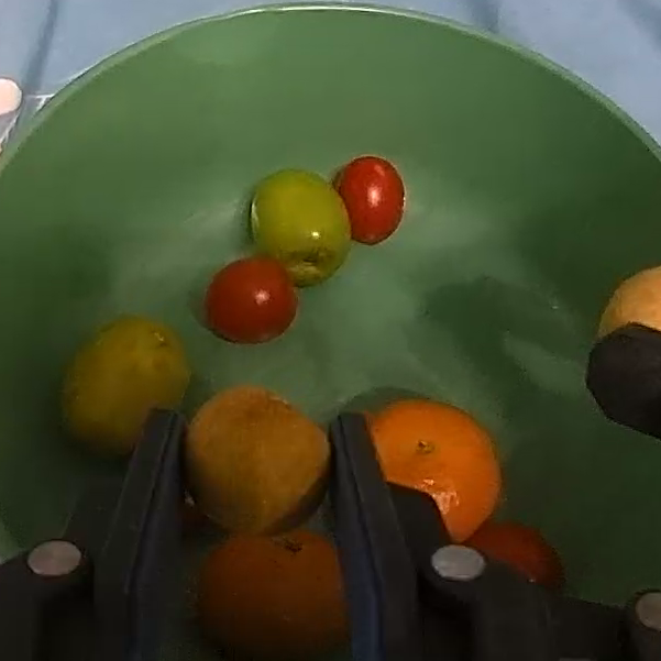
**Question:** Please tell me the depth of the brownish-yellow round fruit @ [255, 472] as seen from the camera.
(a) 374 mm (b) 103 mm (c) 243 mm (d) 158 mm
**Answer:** b

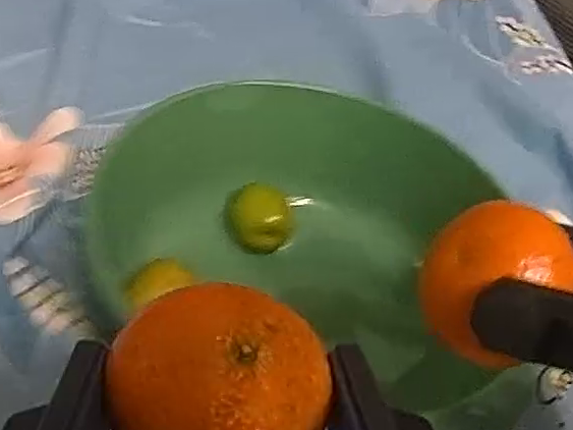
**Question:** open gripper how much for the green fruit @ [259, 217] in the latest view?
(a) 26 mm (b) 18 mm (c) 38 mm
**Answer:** c

